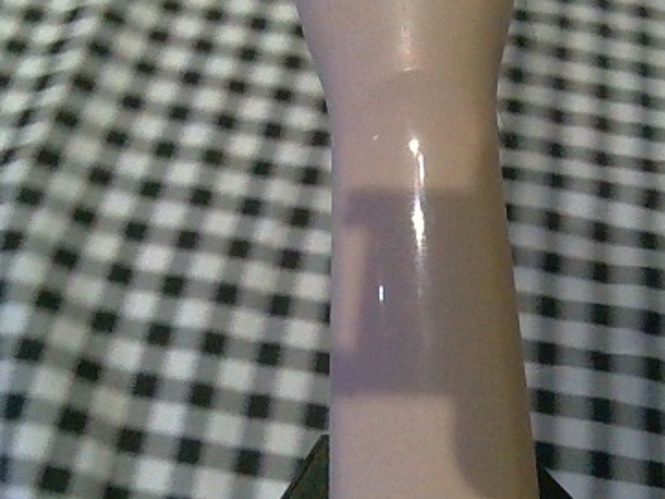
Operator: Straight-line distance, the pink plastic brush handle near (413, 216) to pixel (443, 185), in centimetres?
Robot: 0.6
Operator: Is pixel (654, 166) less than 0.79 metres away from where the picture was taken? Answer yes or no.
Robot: Yes
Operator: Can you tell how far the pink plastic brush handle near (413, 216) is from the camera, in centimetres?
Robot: 8.8
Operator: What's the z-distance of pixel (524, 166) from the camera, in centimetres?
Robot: 32.0
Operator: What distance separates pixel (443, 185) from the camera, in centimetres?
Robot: 9.0
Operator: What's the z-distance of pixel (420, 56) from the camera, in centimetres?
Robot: 9.8
